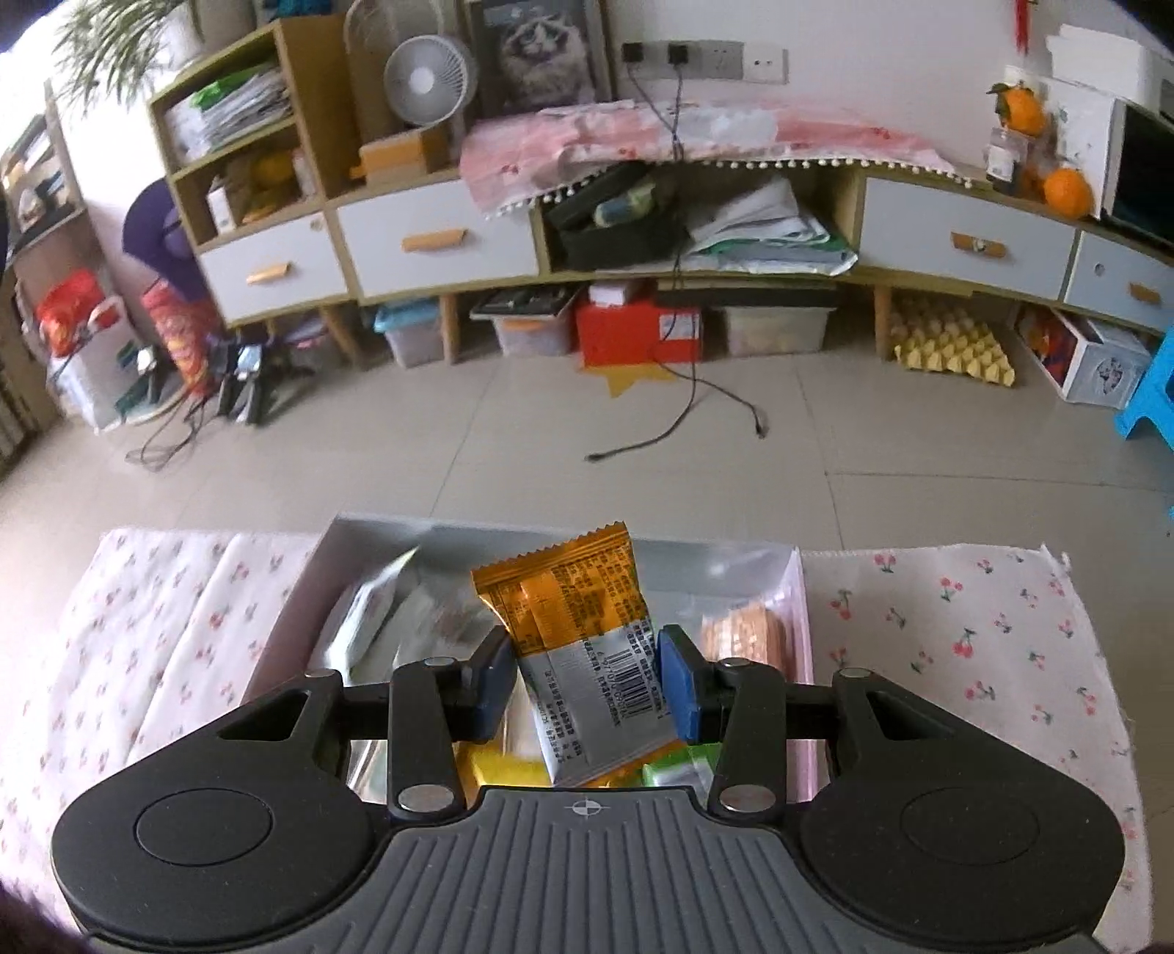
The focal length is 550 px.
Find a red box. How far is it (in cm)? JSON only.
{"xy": [639, 331], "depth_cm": 93.8}
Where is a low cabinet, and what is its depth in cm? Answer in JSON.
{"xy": [441, 235], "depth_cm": 83.1}
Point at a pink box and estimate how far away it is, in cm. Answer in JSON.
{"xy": [800, 624], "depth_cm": 21.8}
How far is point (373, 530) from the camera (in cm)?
28.1
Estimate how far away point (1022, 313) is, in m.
0.946
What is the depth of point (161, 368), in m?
1.198
